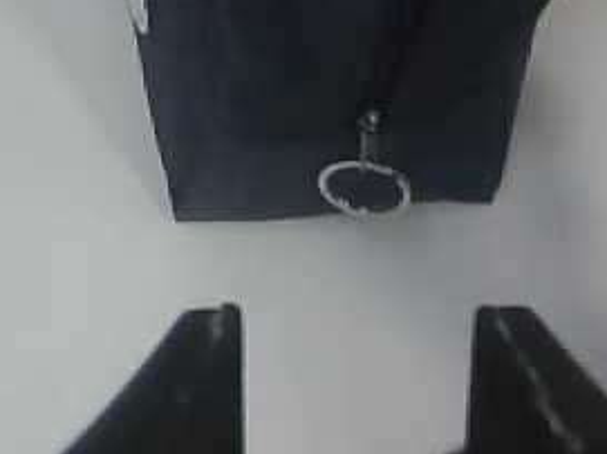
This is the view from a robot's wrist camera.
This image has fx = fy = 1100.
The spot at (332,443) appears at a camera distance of 15.6 in.
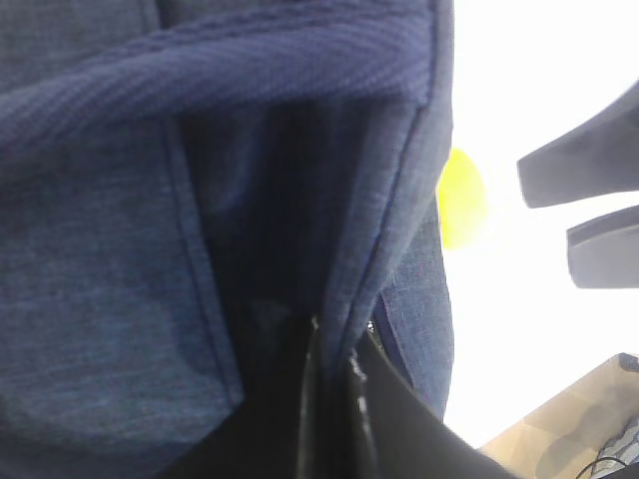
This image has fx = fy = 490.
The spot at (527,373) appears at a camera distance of 15.6 in.
